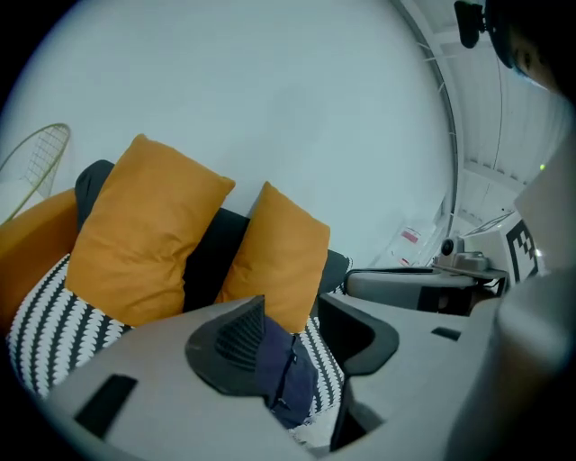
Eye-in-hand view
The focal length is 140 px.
[request] camera to the spot at (372, 203) distance pls
Reply in plain English.
[reply] The spot at (372, 203) sits about 81.6 centimetres away.
[request] Where along the depth axis is the spot at (336, 165), counting from the camera? Reply in plain English.
[reply] Its depth is about 61.1 centimetres.
[request] Estimate the camera's range to the spot at (208, 194). Reply in plain English.
[reply] The depth is 35.8 centimetres.
[request] is the spot at (387, 236) nearer to camera compared to the spot at (218, 152)
[reply] no
[request] The spot at (172, 233) — depth? Reply in plain English.
[reply] The camera is 27.0 centimetres from the spot at (172, 233).
[request] Find the depth of the spot at (281, 129). Reply in plain English.
[reply] Looks like 46.1 centimetres.
